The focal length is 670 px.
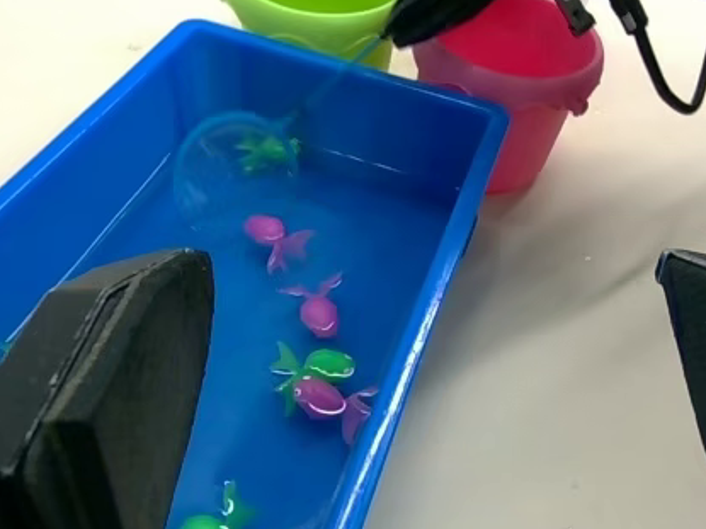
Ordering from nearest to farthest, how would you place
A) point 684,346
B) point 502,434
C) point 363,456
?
point 684,346
point 363,456
point 502,434

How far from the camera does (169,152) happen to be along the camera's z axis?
1.262ft

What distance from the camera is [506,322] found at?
35.9cm

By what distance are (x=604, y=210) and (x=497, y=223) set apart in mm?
79

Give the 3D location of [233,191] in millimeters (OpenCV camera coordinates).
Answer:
(-68, -42, 392)

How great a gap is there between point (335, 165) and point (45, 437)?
358 millimetres

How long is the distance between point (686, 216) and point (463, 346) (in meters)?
0.202

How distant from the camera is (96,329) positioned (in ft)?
0.219

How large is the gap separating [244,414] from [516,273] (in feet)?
0.593

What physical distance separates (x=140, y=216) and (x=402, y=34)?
170mm

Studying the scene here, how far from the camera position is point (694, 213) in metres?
0.436

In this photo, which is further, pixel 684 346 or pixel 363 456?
pixel 363 456

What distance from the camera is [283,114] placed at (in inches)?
15.60

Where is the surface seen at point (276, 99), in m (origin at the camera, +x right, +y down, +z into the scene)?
(-0.044, -0.094, 0.392)

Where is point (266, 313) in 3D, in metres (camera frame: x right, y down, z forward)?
(-0.043, 0.024, 0.331)

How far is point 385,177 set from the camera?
1.320ft

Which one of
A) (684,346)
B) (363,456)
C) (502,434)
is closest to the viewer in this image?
(684,346)

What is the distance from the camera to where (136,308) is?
7.0 centimetres

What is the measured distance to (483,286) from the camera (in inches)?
14.71

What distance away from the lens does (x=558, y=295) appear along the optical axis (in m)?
0.378

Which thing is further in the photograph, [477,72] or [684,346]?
[477,72]

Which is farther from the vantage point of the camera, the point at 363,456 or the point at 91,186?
the point at 91,186

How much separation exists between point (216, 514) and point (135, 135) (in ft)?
0.647
